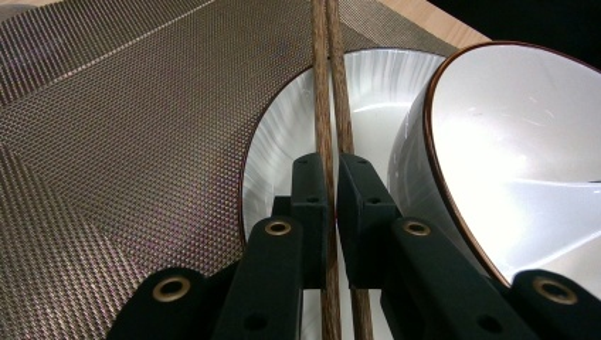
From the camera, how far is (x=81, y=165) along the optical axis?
0.455 ft

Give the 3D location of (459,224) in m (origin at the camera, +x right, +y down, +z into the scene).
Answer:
(0.037, 0.012, 0.070)

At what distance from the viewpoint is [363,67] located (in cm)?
16.6

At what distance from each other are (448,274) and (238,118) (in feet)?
0.441

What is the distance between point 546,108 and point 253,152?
12.3 cm

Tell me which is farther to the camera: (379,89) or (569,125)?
(379,89)

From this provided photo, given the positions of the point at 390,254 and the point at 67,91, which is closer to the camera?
the point at 390,254

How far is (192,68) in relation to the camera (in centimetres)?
17.7

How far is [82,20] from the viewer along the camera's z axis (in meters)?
0.179

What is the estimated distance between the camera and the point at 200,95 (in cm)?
16.9

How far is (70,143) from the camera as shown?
0.143m

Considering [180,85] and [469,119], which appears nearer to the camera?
[469,119]

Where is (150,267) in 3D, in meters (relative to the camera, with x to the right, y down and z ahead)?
(-0.061, 0.039, 0.124)

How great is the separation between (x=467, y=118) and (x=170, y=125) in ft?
0.454

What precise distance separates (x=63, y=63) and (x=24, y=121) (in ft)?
0.128

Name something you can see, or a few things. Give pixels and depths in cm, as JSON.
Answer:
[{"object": "white bowl", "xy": [525, 156], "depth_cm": 13.3}, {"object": "white round plate", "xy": [284, 142], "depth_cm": 14.2}]

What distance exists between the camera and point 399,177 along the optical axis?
0.091 m

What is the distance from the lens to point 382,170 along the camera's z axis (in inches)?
6.26
